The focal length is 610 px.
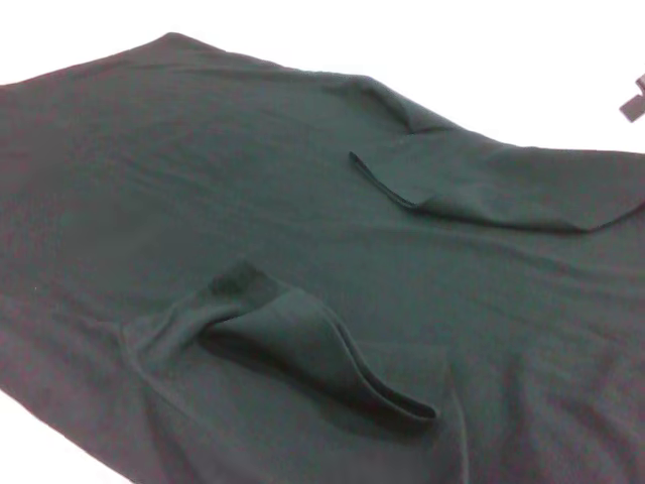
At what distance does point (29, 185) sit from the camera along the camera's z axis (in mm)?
490

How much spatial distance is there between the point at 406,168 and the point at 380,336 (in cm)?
20.5

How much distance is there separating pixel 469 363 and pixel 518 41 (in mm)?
614

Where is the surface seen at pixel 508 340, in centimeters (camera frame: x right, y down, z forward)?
(10.6, 5.2, 34.0)

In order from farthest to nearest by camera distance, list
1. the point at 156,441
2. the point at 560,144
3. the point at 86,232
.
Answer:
1. the point at 560,144
2. the point at 86,232
3. the point at 156,441

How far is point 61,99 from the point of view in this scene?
642mm

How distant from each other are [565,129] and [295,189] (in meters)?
0.272

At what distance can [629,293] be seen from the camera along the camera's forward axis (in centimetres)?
37.3

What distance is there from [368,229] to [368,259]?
0.123ft

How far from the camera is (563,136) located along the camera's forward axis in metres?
0.564

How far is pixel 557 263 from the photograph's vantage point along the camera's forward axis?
1.309ft

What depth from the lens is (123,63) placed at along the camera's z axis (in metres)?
0.738

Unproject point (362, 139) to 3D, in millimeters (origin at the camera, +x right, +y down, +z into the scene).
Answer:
(43, -98, 563)

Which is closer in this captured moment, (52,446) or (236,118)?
(52,446)

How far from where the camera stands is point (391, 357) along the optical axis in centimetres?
32.8

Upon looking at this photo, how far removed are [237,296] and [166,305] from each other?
0.042m

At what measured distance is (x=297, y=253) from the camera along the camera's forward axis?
413mm

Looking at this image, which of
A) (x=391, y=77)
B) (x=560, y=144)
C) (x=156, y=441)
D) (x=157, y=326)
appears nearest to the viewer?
(x=156, y=441)

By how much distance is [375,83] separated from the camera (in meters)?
0.654

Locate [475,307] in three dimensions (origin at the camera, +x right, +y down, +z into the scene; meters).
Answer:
(0.094, 0.036, 0.364)

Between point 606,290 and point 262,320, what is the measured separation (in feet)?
0.684

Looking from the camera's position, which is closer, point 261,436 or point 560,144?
point 261,436
